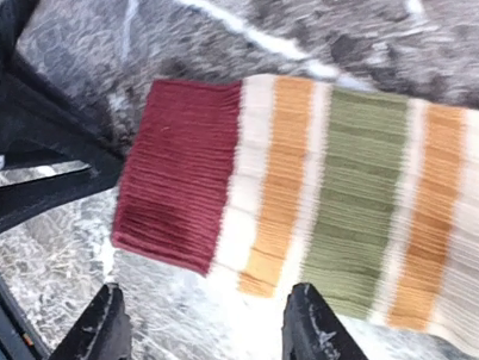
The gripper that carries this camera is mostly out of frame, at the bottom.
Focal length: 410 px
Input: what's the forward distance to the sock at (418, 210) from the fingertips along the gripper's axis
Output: 5.2 cm more.
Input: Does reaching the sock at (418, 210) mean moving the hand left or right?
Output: The sock at (418, 210)? right.
